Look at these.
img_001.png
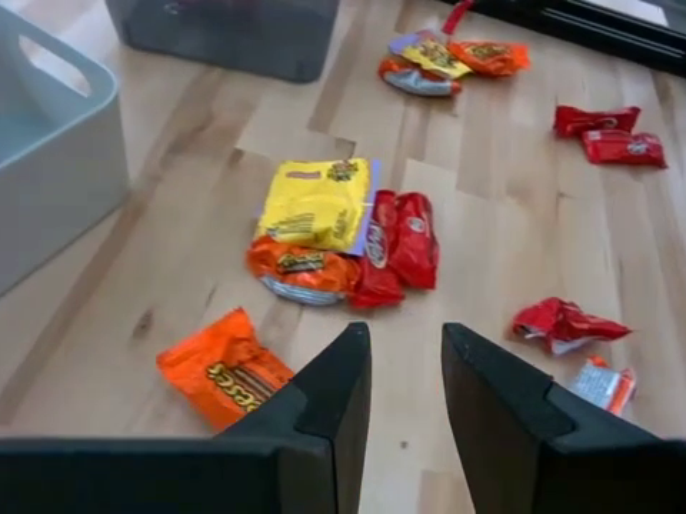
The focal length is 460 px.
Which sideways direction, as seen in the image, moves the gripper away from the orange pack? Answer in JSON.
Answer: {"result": "right"}
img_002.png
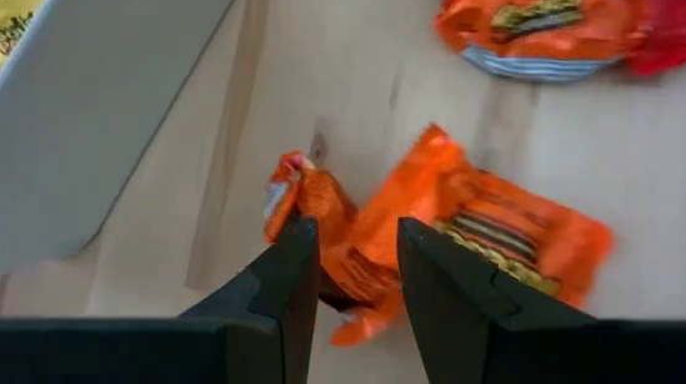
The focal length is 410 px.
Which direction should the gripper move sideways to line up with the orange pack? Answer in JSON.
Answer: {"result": "right"}
